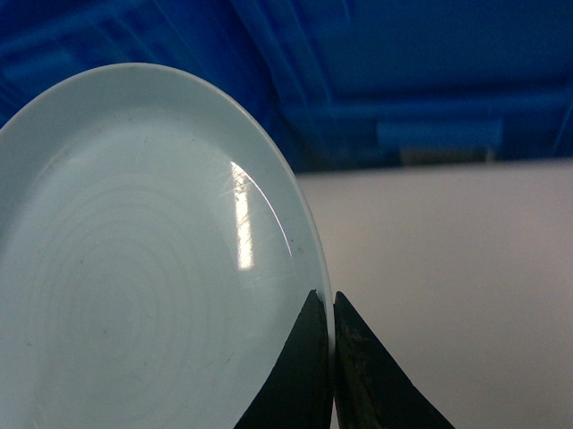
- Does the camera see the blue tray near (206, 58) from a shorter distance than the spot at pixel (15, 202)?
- no
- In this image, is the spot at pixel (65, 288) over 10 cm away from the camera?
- yes
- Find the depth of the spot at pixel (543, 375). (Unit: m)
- The depth is 0.217 m.
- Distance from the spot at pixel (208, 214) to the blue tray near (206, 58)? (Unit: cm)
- I get 23.7 cm.
